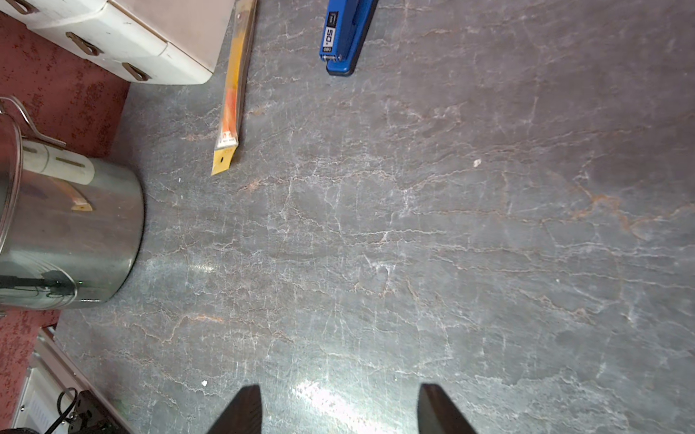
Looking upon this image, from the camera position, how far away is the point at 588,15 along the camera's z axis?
27.9 cm

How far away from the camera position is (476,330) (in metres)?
0.277

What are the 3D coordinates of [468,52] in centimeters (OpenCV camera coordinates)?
(11.8, -15.1, 32.1)

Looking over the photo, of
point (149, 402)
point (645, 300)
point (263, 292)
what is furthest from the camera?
point (149, 402)

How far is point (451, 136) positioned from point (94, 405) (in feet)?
2.049

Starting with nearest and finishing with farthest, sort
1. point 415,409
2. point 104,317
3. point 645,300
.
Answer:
1. point 645,300
2. point 415,409
3. point 104,317

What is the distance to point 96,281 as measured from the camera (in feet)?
1.557

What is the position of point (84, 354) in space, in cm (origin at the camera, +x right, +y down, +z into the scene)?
(-45.3, 22.0, 52.8)

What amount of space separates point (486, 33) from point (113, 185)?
21.34 inches

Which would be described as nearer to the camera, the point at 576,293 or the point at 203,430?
the point at 576,293

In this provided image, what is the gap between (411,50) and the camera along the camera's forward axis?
0.351 metres

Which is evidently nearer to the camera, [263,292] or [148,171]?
[263,292]

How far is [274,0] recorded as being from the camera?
46.7 cm

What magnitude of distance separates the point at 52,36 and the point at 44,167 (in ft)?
0.684

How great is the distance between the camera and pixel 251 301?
38.9 centimetres

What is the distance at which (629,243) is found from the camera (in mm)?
241

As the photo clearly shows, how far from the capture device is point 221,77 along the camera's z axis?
0.490 m

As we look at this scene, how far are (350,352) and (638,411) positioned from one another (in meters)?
0.218

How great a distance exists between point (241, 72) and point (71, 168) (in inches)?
10.79

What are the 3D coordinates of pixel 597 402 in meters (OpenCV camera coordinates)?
(0.179, 0.124, 0.235)

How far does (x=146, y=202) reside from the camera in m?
0.521

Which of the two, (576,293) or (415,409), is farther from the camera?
(415,409)

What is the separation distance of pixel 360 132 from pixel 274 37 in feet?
0.691
